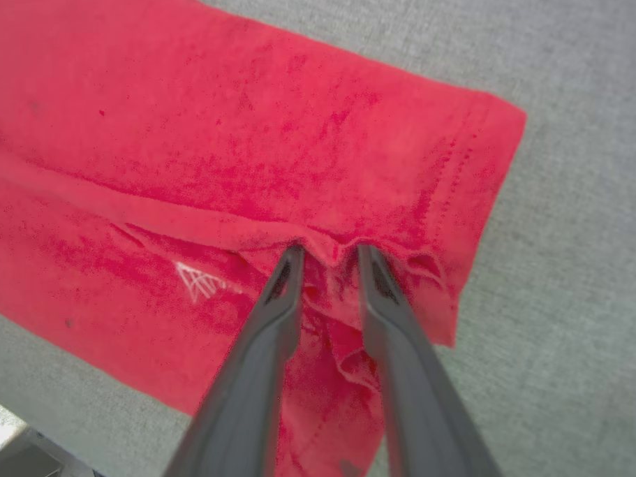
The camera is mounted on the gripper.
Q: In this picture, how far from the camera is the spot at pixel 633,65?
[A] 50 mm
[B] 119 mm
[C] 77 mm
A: [B]
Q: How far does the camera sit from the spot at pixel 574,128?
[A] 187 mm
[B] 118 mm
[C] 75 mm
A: [B]
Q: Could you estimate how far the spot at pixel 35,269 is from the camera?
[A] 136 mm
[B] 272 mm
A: [A]
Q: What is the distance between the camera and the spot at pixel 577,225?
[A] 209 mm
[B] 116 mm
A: [B]
